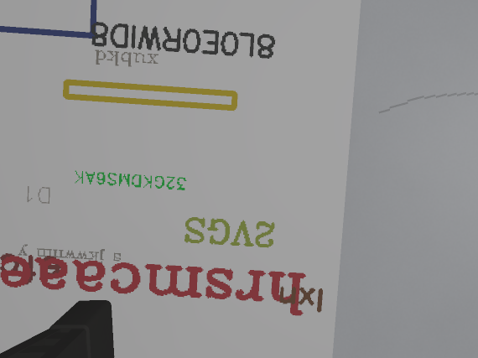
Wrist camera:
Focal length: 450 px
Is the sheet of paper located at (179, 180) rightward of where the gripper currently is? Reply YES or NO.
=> NO
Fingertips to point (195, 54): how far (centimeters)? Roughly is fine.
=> Roughly 9 centimeters
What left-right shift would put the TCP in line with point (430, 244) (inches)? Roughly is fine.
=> Right by 2 inches
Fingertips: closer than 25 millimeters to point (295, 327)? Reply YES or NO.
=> NO
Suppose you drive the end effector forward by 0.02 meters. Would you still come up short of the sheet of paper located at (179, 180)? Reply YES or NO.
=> YES
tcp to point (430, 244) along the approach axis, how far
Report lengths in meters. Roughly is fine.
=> Roughly 0.04 meters
